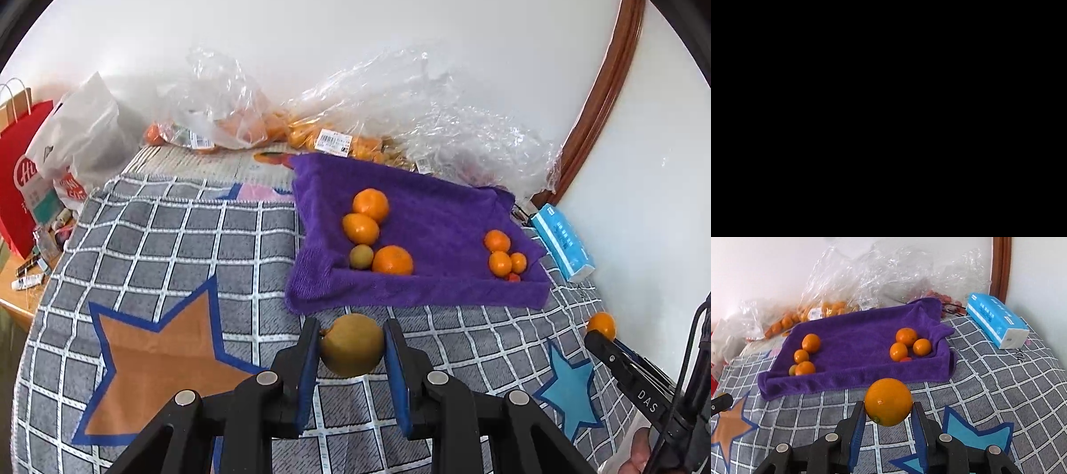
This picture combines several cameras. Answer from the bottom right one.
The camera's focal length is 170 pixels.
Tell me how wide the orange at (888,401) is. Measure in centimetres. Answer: 3.3 cm
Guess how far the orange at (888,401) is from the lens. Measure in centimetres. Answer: 10.4 cm
